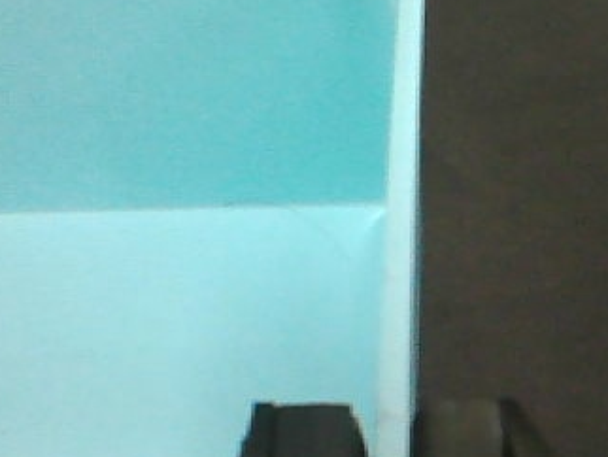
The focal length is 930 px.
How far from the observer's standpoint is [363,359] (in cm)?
26.6

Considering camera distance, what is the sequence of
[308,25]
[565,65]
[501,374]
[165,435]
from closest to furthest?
[308,25] → [165,435] → [501,374] → [565,65]

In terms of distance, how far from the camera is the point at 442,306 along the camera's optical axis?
0.529 metres

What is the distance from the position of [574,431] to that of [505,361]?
0.175 feet

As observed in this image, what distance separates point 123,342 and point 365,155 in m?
0.081

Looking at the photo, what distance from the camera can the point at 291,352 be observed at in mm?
259

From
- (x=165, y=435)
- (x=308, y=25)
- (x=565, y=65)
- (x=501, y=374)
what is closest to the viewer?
(x=308, y=25)

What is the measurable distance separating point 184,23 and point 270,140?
4.2 centimetres

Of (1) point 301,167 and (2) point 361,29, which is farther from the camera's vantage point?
(1) point 301,167

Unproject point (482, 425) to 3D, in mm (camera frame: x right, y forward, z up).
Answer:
(20, 106, -23)

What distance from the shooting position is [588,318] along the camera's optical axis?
509 millimetres

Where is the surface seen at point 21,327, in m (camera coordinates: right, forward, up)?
(-0.074, 0.257, -0.026)

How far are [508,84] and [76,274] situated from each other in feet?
1.471

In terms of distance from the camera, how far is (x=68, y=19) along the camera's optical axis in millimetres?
218

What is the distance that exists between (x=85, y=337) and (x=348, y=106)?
0.091 meters

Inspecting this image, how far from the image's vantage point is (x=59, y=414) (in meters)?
0.247

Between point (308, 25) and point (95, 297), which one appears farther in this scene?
point (95, 297)

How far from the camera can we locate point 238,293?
260 mm

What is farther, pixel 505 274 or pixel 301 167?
pixel 505 274

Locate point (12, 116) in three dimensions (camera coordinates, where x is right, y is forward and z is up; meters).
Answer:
(-0.073, 0.244, 0.028)

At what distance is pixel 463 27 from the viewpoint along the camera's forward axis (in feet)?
2.273

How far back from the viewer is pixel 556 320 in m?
0.511

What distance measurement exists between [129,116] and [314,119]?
1.81 inches
